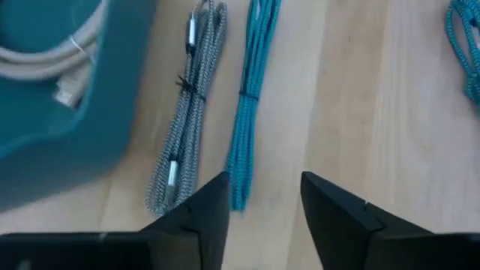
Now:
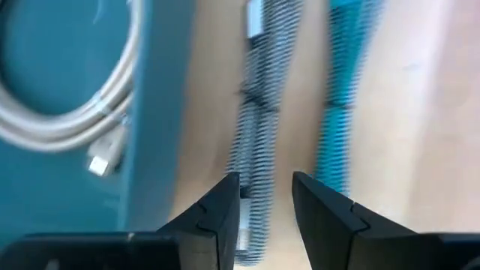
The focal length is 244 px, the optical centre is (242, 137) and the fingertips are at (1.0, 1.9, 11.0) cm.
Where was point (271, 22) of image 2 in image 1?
[204, 34]
